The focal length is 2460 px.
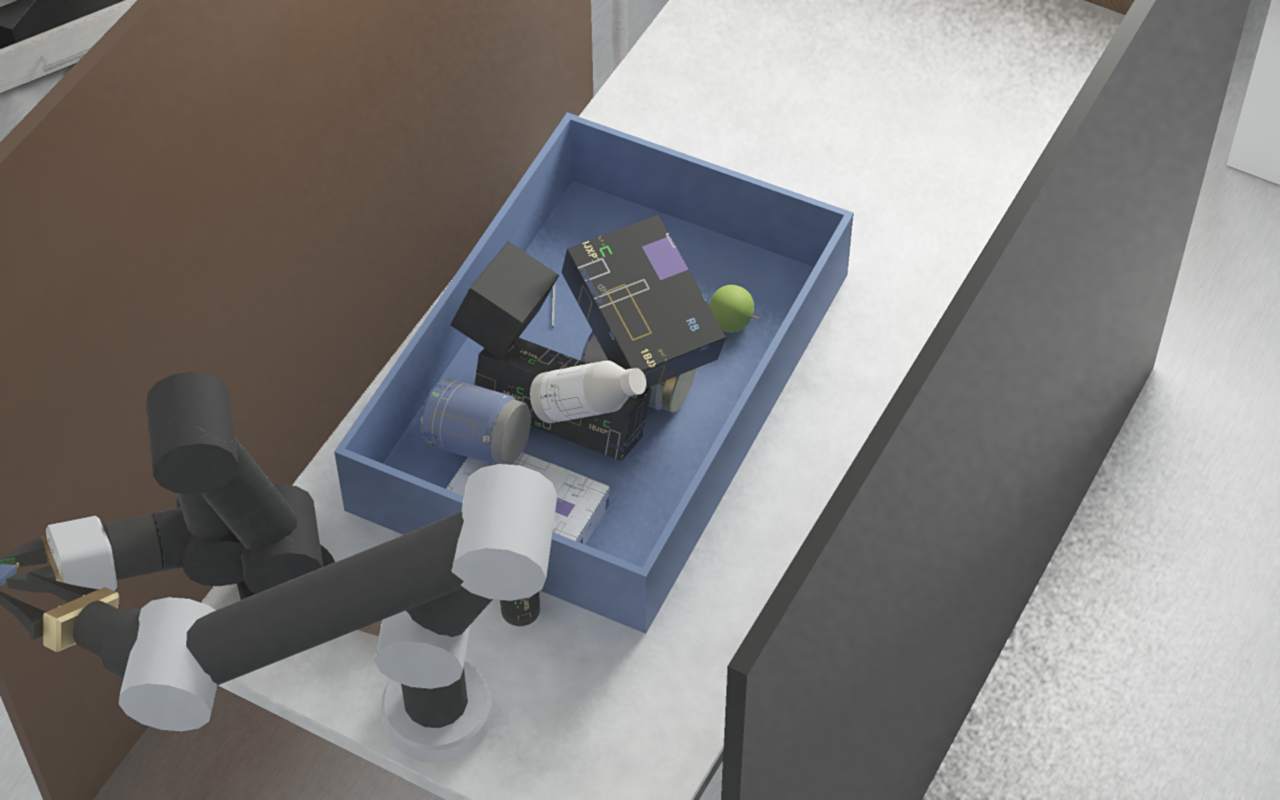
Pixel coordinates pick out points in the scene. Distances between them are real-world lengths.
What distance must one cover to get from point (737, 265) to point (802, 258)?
84 mm

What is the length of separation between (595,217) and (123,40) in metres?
0.690

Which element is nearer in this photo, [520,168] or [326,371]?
[326,371]

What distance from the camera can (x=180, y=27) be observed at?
2.914 m

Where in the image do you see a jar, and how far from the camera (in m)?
[475, 422], 2.870 m

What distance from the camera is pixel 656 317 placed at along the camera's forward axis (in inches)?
114.86

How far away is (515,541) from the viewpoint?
240.4cm

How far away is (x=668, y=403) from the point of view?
2.976 metres

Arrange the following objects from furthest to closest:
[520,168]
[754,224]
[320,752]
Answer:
[520,168] → [320,752] → [754,224]

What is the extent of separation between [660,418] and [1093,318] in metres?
0.601

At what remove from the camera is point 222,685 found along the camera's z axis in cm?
281.9

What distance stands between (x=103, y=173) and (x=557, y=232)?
611 millimetres

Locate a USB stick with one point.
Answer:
(7, 571)

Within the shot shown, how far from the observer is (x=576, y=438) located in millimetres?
2963

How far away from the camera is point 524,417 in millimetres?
2905

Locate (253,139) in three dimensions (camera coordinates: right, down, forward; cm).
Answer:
(-50.0, -33.7, 318.2)

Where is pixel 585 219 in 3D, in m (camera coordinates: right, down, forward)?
(-0.071, -0.236, 3.215)

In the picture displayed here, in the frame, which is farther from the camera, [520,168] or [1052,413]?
[520,168]

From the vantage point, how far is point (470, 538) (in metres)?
2.412
